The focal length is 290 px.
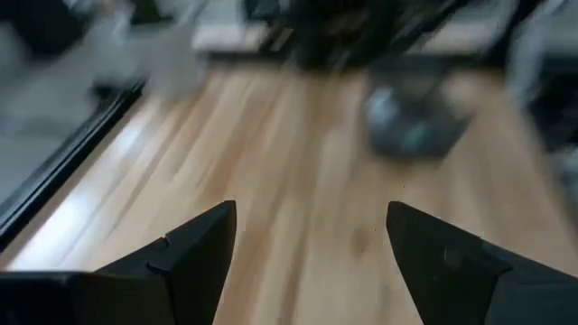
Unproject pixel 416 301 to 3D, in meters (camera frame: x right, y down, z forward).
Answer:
(0.038, 0.041, 0.087)

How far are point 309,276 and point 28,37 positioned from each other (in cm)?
362.8

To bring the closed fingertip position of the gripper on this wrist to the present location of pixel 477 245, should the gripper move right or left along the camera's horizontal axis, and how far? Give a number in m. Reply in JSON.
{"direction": "right", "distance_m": 0.035}

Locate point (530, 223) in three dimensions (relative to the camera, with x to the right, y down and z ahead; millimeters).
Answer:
(300, 73, 362)

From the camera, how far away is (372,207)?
0.397m

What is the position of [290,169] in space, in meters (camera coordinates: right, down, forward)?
(-0.001, 0.007, 0.455)

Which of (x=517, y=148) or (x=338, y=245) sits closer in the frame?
(x=338, y=245)

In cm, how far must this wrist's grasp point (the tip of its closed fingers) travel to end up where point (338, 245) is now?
27.2

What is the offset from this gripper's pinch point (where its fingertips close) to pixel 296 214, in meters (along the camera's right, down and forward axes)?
(-0.002, 0.048, 0.290)

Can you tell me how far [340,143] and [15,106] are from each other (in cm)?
289.8

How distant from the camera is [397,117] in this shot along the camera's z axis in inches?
15.67

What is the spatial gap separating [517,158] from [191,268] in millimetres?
515

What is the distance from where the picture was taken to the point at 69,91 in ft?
7.697

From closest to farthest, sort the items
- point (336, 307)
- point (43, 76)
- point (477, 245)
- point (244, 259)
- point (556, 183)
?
point (477, 245) < point (336, 307) < point (244, 259) < point (556, 183) < point (43, 76)

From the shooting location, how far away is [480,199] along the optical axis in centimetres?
39.2

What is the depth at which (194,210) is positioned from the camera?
0.417 meters

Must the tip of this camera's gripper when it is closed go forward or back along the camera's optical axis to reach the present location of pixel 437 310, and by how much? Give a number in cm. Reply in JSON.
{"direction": "back", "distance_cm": 3.2}

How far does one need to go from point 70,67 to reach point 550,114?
336.1cm

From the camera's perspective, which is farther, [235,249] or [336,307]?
[235,249]

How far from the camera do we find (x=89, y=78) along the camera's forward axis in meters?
2.454

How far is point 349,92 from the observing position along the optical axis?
1.896 ft

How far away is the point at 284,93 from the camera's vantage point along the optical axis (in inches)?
23.36

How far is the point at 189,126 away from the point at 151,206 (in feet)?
0.582

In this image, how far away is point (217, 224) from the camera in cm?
8.4

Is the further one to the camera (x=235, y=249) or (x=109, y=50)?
(x=109, y=50)

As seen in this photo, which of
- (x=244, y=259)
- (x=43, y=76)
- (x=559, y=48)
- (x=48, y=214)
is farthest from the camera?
(x=43, y=76)

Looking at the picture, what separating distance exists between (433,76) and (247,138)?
1.171 feet
